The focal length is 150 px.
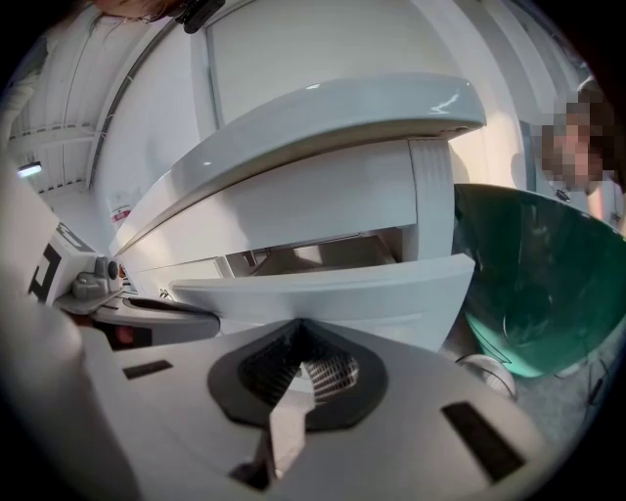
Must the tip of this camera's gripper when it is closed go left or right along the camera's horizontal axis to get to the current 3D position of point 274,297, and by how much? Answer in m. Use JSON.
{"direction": "left", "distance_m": 0.021}

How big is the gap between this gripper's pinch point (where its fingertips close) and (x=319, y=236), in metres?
0.09

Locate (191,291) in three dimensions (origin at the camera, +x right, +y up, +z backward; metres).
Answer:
(-0.130, -0.046, -0.133)

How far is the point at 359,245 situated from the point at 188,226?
304 mm

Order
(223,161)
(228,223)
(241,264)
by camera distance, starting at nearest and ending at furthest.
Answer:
(223,161) < (228,223) < (241,264)

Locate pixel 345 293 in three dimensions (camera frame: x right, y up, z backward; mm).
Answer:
(25, -30, -98)

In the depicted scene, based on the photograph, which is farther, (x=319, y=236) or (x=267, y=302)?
(x=319, y=236)

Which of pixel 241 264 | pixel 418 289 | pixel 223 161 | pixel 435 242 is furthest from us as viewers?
pixel 241 264

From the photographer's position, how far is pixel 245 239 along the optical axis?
18.0 cm

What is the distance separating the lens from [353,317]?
10.2cm

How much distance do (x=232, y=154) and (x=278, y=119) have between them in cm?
5.0

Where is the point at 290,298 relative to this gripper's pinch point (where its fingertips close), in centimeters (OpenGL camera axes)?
(-0.7, 1.5, -0.2)

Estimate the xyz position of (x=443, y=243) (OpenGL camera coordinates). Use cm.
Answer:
(15.2, 0.7, -13.4)

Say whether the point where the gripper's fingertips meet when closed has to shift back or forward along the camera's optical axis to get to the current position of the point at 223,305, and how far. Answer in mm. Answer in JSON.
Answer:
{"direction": "forward", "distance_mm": 21}

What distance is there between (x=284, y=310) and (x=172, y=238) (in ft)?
0.83

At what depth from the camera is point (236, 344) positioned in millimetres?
67

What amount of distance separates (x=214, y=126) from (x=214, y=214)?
87.7 cm

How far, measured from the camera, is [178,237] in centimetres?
20.2

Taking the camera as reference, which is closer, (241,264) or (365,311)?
(365,311)

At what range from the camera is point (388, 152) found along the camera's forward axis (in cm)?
11.6

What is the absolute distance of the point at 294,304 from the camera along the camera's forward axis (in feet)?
0.36

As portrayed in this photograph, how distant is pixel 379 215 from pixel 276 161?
0.378 feet

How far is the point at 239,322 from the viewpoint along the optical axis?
0.423 ft

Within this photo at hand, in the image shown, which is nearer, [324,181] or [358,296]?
[358,296]

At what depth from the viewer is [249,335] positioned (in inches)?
3.10

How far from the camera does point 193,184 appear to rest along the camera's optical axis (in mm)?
127

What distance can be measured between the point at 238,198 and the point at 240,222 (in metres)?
0.03
